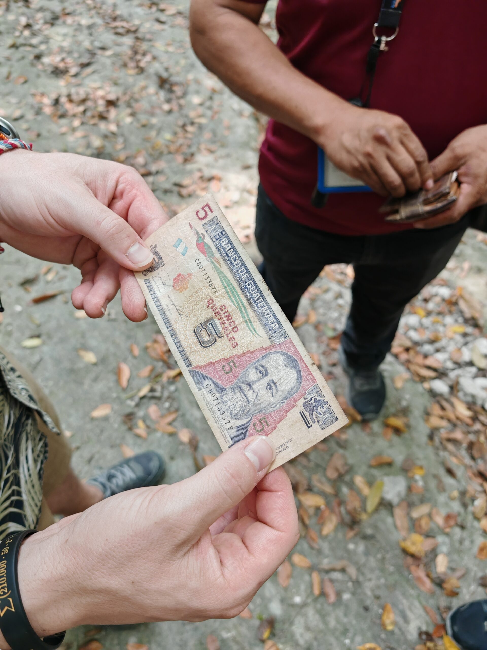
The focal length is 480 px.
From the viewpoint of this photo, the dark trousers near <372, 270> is 1.049 m away.
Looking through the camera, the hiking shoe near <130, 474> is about 1.219 m away.
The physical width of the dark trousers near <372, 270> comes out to 0.358 m.
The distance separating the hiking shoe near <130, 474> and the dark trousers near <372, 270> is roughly 0.781 m.
